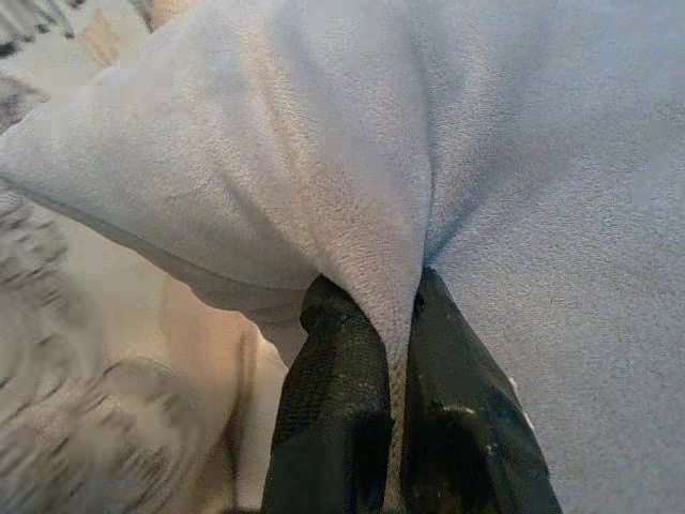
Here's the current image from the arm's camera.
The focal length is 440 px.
Operator: Give me the range from the camera to point [420, 191]. A rough figure will do. Tell me briefly.
Robot: The z-distance from the camera to point [420, 191] is 9 cm.
Operator: Let me know the depth of point [430, 457]. A rough figure will do. Tell me briefly.
Robot: Point [430, 457] has a depth from the camera of 6 cm.
Operator: Along the viewing direction, how far away is point [549, 89]? A rough figure will do. Tell me briefly.
Robot: Along the camera's viewing axis, point [549, 89] is 11 cm out.
Operator: I want the depth gap: how far behind point [609, 392] is point [450, 100]? A rough figure will do. Tell me briefly.
Robot: In this image, point [450, 100] is behind point [609, 392] by roughly 2 cm.
